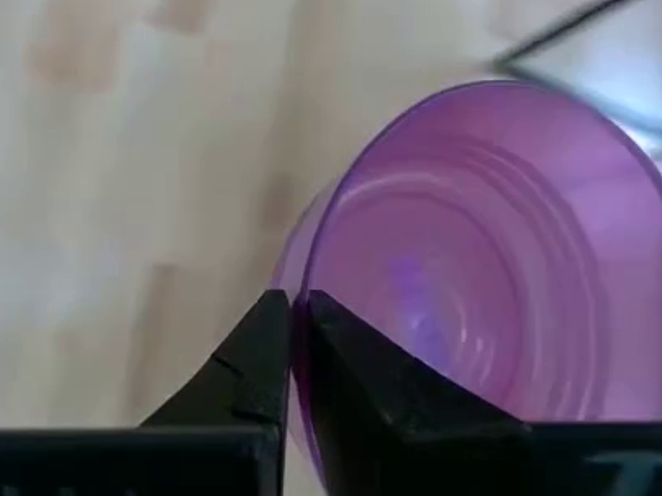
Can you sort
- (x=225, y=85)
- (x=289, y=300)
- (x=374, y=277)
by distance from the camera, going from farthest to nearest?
(x=225, y=85) → (x=374, y=277) → (x=289, y=300)

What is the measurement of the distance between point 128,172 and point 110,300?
0.208 feet

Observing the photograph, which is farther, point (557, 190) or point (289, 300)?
point (557, 190)

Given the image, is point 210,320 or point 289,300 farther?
point 210,320

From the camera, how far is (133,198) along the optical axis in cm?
25.5

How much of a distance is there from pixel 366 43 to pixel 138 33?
0.13 metres

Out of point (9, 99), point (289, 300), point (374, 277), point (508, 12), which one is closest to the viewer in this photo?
point (289, 300)

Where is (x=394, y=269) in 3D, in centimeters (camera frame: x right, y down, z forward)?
(1.7, 0.6, 15.3)

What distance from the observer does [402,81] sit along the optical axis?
0.33 m

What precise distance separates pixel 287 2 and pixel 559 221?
0.21 meters

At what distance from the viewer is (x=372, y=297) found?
14.9cm

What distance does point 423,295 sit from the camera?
0.16 m

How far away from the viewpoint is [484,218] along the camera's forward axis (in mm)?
163

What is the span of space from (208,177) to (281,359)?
0.21 metres

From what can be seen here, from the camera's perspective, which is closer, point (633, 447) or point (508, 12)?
point (633, 447)

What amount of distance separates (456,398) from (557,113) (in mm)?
110

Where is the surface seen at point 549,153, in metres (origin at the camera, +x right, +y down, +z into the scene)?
(0.060, -0.027, 0.159)

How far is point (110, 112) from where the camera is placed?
25.4 cm

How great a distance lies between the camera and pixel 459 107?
14.2cm

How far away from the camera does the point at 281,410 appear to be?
0.209ft

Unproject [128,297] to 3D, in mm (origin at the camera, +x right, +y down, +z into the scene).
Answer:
(-97, 24, 249)

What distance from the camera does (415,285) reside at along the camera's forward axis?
0.16m

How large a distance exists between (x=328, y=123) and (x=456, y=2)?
0.430 feet
